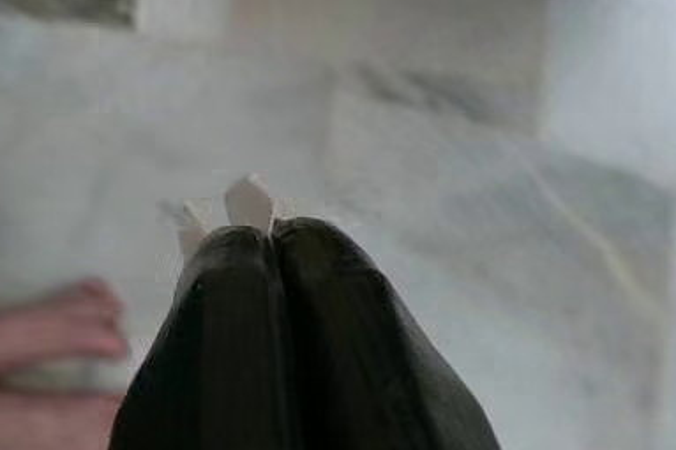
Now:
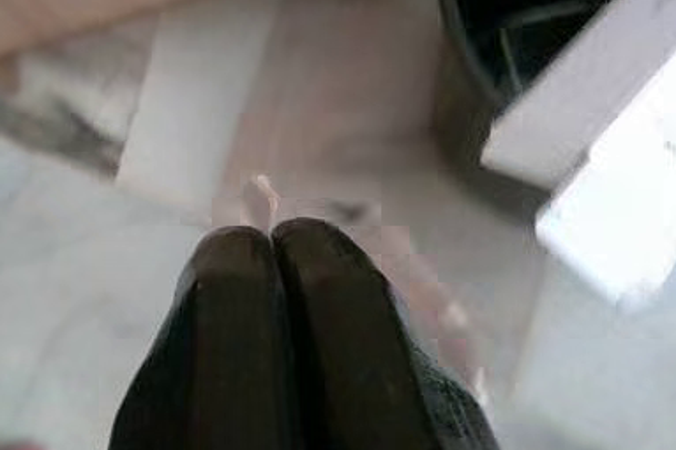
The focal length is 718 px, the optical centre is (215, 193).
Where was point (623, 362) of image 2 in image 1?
[632, 88]
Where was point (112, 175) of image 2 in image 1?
[129, 28]
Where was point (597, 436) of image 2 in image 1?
[620, 156]
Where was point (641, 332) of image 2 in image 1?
[643, 59]
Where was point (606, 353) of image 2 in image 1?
[615, 84]
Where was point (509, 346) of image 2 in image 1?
[525, 96]
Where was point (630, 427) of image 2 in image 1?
[649, 142]
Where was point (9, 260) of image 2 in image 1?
[46, 123]
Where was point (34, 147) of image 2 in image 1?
[52, 19]
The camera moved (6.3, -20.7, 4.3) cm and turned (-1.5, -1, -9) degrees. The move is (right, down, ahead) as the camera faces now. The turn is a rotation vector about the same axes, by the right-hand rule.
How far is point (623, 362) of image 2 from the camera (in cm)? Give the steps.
Match in image 1: (632, 88)
Lens distortion: small
Without the rotation = (632, 88) rotated by (1.5, 1, 9) degrees = (663, 136)
Shift in y = 136 - 362 = -226 px
Pixels from centre = 136 - 193 = -57 px
Depth = (focal length × move down - pixels from centre × move ahead) / shift = (718 × (-20.7) - (-57) × 4.3) / (-226) = (-14862.6 - (-245.1)) / (-226) = -14617.5 / (-226) = 64.7 cm
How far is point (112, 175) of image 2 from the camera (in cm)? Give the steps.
Match in image 1: (129, 28)
Lens distortion: small
Without the rotation = (129, 28) rotated by (1.5, 1, 9) degrees = (170, -2)
Shift in y = -2 - 175 = -177 px
Pixels from centre = -2 - 193 = -195 px
Depth = (focal length × move down - pixels from centre × move ahead) / shift = (718 × (-20.7) - (-195) × 4.3) / (-177) = (-14862.6 - (-838.5)) / (-177) = -14024.1 / (-177) = 79.2 cm
